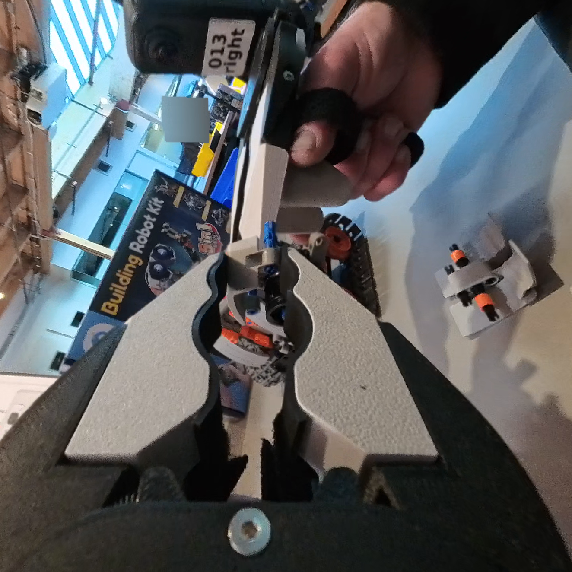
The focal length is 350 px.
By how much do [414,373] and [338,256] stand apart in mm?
274

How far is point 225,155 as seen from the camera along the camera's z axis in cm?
282.7

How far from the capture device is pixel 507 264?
0.671 feet

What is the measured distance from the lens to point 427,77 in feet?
0.747

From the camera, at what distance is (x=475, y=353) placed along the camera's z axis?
0.211 meters

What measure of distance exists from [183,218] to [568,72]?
1.418 ft

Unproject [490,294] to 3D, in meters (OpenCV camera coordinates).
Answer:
(0.116, 0.005, 0.214)

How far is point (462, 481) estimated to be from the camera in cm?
6.2

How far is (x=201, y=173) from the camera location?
9.633 feet

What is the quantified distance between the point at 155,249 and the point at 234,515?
0.454 meters

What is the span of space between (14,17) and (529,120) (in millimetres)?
5313

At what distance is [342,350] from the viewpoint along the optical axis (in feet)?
0.285

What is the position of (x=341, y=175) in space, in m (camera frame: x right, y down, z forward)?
(0.029, -0.062, 0.201)

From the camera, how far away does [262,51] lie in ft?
0.646

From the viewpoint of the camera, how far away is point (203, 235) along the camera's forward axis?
520 millimetres

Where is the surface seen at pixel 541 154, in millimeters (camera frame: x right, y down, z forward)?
(151, -79, 226)
